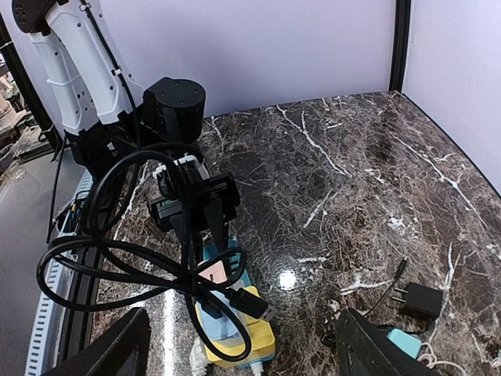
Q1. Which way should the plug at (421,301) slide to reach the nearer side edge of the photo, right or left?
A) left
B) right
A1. B) right

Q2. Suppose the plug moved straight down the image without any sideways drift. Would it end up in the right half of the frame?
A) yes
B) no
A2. A) yes

